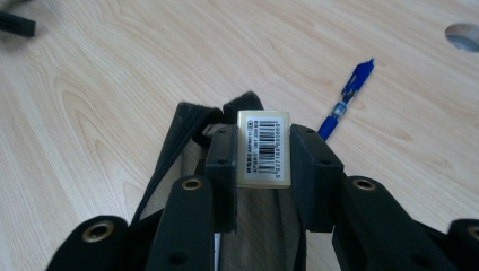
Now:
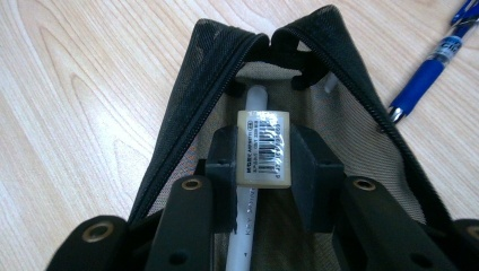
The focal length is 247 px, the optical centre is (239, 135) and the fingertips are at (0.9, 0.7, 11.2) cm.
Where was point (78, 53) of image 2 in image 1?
[102, 127]
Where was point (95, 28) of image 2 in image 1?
[114, 110]
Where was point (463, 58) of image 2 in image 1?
[352, 114]
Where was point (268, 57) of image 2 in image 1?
[224, 120]
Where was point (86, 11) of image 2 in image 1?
[108, 100]
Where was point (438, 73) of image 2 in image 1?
[335, 124]
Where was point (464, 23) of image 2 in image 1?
[347, 94]
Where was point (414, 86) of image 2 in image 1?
[319, 132]
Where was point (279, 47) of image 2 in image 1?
[229, 114]
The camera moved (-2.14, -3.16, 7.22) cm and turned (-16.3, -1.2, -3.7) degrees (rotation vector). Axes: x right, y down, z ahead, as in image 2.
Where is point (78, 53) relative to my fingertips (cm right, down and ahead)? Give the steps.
Same point in image 1: (102, 127)
Lens distortion: small
With the camera's turn undone = (102, 127) rotated by (16.3, 1.2, 3.7) degrees = (104, 45)
Parallax in x = 104 - 78 = 26 px
Pixels from centre = 104 - 239 = -135 px
Depth = (focal length * move right - pixels from centre * move ahead) / parallax = (247 * (-2.14) - (-135) * 7.22) / 26 = (-528.58 - (-974.7)) / 26 = 446.12 / 26 = 17.2 cm
Right of the camera = (x - centre x) * depth / focal length = (78 - 239) * 17.2 / 247 = -11.2 cm
Down from the camera = (y - centre y) * depth / focal length = (53 - 135) * 17.2 / 247 = -5.7 cm
Offset = (right, down, depth) - fingertips = (-11.2, -5.7, 17.2) - (0.9, 0.7, 11.2) = (-12.1, -6.4, 6.0) cm
If I closed now, would that point be between the fingertips? no
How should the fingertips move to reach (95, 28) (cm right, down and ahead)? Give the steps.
Same point in image 1: (114, 110)
Lens distortion: small
With the camera's turn undone = (114, 110) rotated by (16.3, 1.2, 3.7) degrees = (115, 27)
Parallax in x = 115 - 95 = 20 px
Pixels from centre = 115 - 239 = -124 px
Depth = (focal length * move right - pixels from centre * move ahead) / parallax = (247 * (-2.14) - (-124) * 7.22) / 20 = (-528.58 - (-895.28)) / 20 = 366.7 / 20 = 18.3 cm
Right of the camera = (x - centre x) * depth / focal length = (95 - 239) * 18.3 / 247 = -10.7 cm
Down from the camera = (y - centre y) * depth / focal length = (28 - 135) * 18.3 / 247 = -7.9 cm
Offset = (right, down, depth) - fingertips = (-10.7, -7.9, 18.3) - (0.9, 0.7, 11.2) = (-11.6, -8.6, 7.1) cm
If I closed now, would that point be between the fingertips? no
